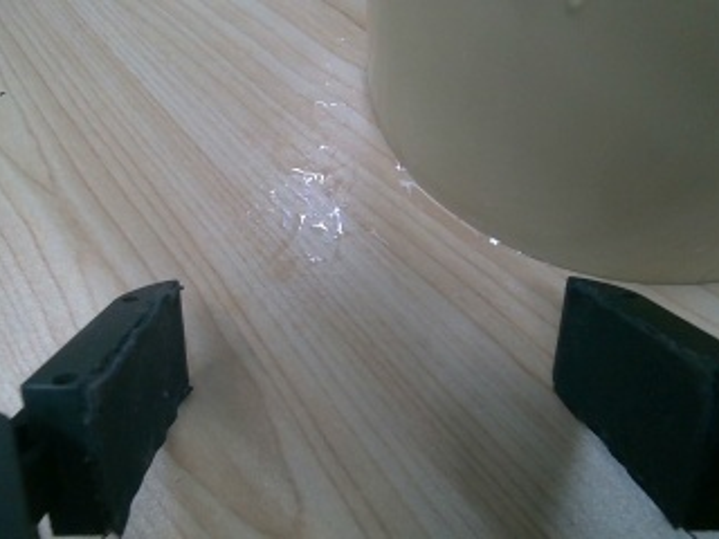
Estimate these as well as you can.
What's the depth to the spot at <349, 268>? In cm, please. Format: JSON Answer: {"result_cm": 11.6}
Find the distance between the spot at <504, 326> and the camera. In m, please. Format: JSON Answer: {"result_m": 0.111}
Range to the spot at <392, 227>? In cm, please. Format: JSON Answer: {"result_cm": 12.2}
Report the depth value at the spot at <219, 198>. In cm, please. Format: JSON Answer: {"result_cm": 12.4}
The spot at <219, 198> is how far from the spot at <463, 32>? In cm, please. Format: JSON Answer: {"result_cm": 7.0}
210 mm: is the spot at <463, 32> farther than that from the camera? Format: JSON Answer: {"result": false}
